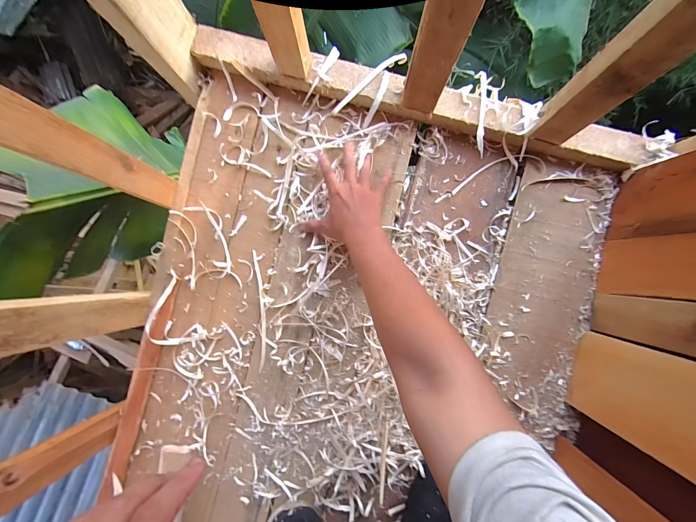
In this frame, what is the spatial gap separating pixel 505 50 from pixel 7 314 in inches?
101.32

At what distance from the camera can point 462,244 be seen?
1.646 feet

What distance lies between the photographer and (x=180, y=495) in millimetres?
170

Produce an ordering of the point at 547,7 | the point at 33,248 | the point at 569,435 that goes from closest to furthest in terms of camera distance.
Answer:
the point at 569,435, the point at 33,248, the point at 547,7

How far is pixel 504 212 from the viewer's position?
0.50 meters

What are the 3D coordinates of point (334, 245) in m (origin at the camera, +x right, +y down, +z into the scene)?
(-0.022, -0.026, 0.508)

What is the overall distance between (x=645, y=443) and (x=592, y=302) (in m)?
0.20

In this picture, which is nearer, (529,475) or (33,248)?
(529,475)

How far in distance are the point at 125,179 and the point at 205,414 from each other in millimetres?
384

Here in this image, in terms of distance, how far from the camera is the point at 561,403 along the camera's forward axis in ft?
1.59

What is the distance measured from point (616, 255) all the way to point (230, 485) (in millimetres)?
705

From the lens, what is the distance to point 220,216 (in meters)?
0.51

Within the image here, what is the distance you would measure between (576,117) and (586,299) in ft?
0.92

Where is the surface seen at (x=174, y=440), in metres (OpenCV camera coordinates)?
(-0.292, 0.303, 0.512)

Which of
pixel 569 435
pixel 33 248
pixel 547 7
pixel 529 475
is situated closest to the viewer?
pixel 529 475

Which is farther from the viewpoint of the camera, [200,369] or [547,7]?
[547,7]

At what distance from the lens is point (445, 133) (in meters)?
0.51

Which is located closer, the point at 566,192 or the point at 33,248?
the point at 566,192

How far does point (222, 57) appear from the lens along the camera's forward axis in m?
0.48

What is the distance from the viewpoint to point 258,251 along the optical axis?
51.6 cm

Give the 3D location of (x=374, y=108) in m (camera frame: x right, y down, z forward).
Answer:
(0.041, -0.239, 0.478)

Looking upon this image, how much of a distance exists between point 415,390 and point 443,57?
1.225ft

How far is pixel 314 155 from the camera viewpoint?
0.48 m
